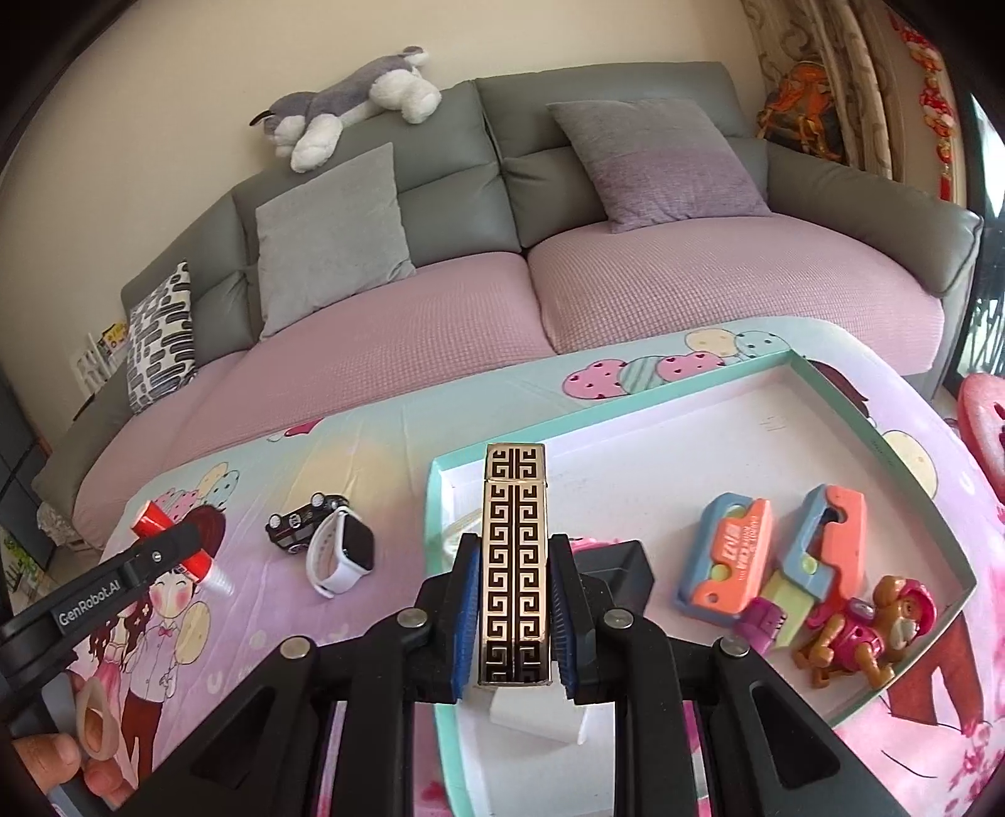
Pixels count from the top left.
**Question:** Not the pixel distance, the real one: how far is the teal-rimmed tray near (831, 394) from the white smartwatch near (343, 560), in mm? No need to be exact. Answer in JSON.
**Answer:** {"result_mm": 359}

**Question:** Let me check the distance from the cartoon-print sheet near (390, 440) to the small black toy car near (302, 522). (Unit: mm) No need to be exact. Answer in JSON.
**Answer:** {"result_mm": 113}

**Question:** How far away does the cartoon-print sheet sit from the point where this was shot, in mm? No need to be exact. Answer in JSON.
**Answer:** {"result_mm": 340}

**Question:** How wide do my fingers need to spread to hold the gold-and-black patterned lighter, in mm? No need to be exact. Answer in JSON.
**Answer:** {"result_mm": 18}

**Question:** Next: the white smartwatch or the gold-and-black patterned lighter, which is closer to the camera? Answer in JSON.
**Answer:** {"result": "gold-and-black patterned lighter"}

